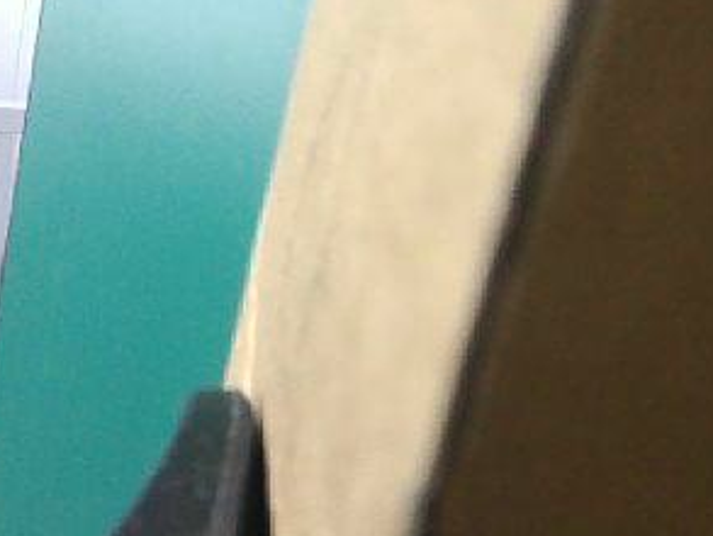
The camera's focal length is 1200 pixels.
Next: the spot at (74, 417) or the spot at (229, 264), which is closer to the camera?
The spot at (229, 264)
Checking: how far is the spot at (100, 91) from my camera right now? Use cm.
50.3 centimeters
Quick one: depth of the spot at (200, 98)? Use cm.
44.6 centimeters
